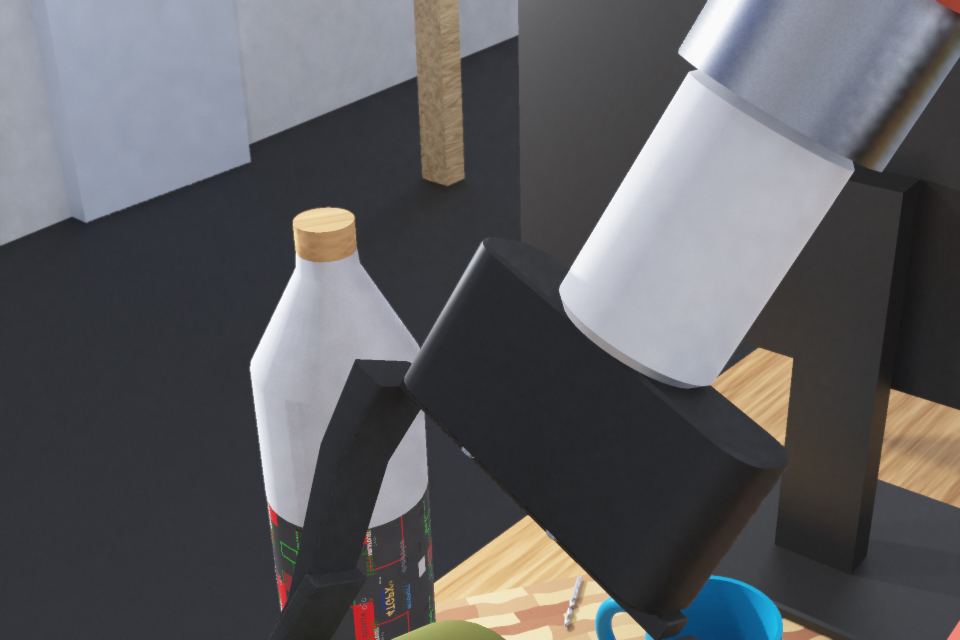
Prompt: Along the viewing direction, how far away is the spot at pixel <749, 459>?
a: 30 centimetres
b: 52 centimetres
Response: a: 30 centimetres

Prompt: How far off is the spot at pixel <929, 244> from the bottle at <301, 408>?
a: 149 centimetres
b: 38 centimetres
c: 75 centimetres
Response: b: 38 centimetres

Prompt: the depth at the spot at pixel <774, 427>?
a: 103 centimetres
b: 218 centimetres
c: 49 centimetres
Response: a: 103 centimetres

